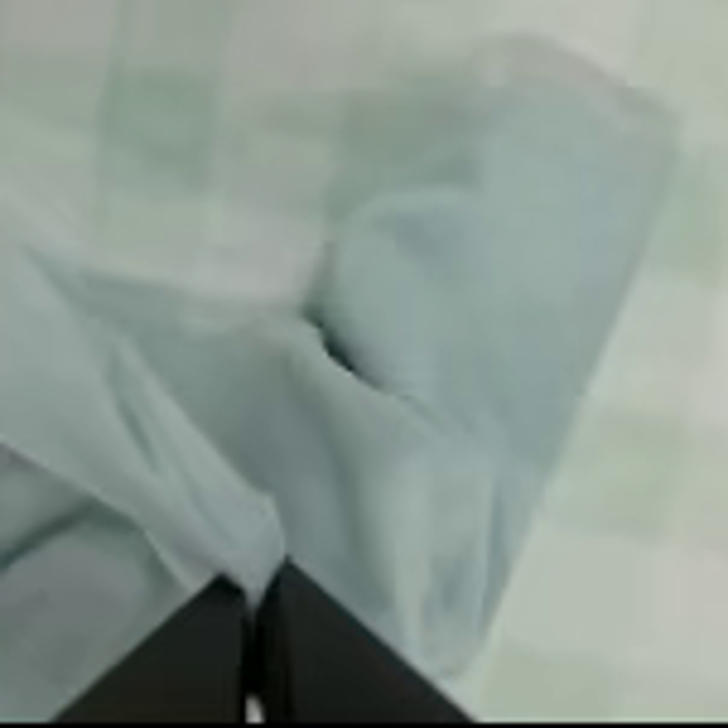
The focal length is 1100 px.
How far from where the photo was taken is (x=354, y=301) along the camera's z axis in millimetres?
332

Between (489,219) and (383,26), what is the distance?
0.066 meters

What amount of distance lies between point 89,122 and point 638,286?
0.584ft

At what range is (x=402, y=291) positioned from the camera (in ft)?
1.084

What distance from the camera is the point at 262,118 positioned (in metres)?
0.343

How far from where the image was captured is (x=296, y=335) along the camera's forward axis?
336mm

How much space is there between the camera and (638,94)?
0.328 metres

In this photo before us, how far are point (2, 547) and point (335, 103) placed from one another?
168mm

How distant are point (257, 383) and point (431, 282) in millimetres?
60

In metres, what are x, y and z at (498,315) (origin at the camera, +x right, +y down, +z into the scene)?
(0.039, -0.014, 0.332)

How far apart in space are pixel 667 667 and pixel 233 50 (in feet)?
0.762

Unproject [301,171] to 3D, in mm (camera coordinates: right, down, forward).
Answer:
(-20, -60, 344)

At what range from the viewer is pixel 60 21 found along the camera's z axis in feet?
1.137

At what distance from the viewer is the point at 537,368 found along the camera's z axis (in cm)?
33.6

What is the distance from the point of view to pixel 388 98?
33.7cm

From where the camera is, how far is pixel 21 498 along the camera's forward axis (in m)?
0.318

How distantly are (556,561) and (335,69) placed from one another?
0.166 m

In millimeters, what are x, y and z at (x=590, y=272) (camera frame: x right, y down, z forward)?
(66, -27, 333)
